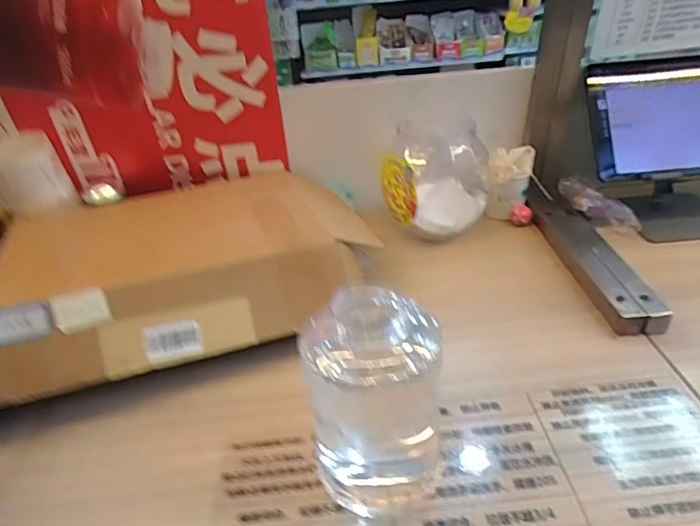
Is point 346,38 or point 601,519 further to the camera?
point 346,38

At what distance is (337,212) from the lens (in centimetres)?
66.5

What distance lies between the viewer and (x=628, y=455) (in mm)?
428

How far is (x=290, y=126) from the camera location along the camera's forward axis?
2.293 ft

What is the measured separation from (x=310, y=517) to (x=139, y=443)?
0.178 metres

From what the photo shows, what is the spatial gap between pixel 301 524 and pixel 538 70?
2.038 ft

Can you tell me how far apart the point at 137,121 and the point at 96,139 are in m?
0.064

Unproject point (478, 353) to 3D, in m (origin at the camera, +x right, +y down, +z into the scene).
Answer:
(0.130, 0.091, 0.542)

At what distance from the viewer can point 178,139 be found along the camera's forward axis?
2.427 feet

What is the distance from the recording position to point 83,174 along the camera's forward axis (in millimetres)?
756

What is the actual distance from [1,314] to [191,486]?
0.771ft

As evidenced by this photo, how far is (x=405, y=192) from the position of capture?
0.689m

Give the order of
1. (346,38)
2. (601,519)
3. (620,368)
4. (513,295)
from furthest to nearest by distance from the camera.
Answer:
(346,38), (513,295), (620,368), (601,519)

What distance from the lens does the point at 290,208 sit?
2.071 ft

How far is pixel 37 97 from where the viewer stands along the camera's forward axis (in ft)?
2.258

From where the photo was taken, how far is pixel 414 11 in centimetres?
235.5

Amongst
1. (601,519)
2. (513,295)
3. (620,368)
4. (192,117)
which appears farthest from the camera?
(192,117)

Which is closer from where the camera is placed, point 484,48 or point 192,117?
point 192,117

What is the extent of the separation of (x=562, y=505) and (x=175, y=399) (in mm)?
349

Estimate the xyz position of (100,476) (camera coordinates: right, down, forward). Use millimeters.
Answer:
(-211, 180, 451)

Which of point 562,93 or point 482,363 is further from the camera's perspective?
point 562,93

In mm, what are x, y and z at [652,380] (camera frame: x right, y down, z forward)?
(280, 109, 493)

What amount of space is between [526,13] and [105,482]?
244.9 centimetres
